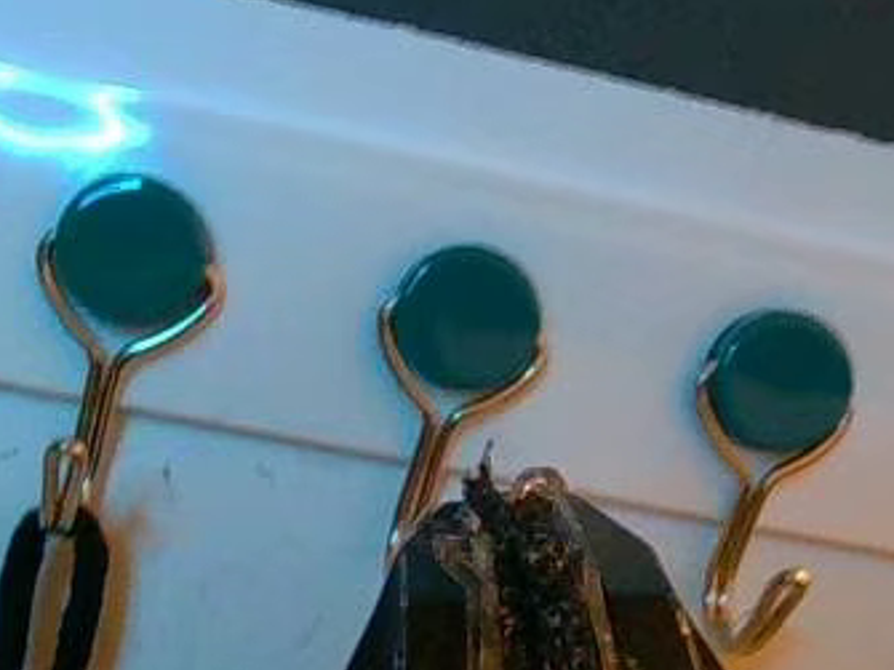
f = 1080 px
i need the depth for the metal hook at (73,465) 13.1 cm
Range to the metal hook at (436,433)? 13.4 cm
